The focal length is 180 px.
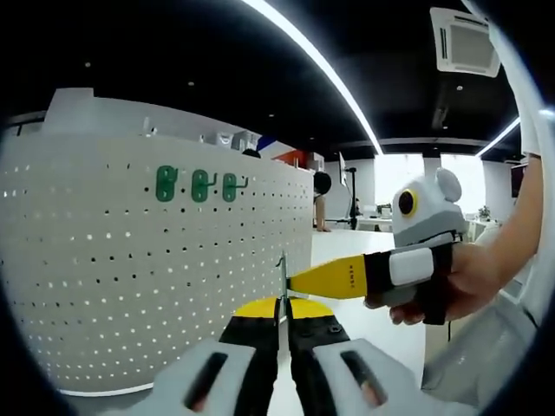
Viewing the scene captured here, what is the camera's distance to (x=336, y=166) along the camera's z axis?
5.371 meters

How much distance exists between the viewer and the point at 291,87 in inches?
95.84

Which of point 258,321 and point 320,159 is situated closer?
point 258,321

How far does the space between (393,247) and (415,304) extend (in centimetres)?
117.0

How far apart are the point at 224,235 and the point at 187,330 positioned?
0.166m

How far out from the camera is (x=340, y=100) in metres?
2.767

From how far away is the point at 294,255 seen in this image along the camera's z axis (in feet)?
1.405

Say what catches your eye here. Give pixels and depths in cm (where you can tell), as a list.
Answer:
- thin metal hook [282,277]
- white pegboard [130,286]: 15.2 cm

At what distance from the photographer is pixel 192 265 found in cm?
22.7

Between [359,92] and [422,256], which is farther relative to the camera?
[359,92]

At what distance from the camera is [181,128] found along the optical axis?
2.302m

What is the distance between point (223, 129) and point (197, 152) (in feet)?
10.451

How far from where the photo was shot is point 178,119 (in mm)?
2228

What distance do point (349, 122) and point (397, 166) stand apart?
2.347 metres

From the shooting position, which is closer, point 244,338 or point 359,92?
point 244,338

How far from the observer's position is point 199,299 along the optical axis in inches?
9.12

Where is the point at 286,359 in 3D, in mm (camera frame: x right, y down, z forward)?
(13, 281, 267)

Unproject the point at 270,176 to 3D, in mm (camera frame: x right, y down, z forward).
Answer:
(-17, -68, 348)
